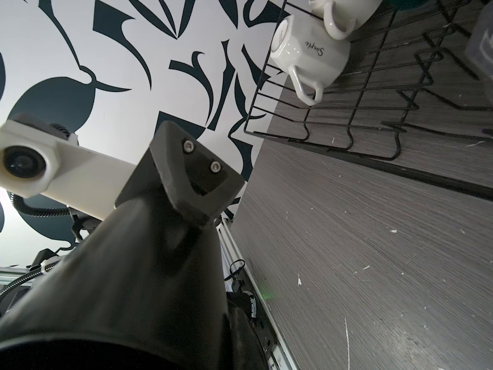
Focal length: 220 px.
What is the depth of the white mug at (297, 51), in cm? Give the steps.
Real span: about 12.1 cm
Edges: (274, 35), (336, 78)
Span in pixels = sqrt((336 - 274)^2 + (78 - 35)^2) = 75 px
Depth = focal length * real span / span in pixels = 220 * 12.1 / 75 = 35.5 cm
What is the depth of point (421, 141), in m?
0.256
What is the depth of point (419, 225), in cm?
24.5
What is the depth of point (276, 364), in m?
0.402
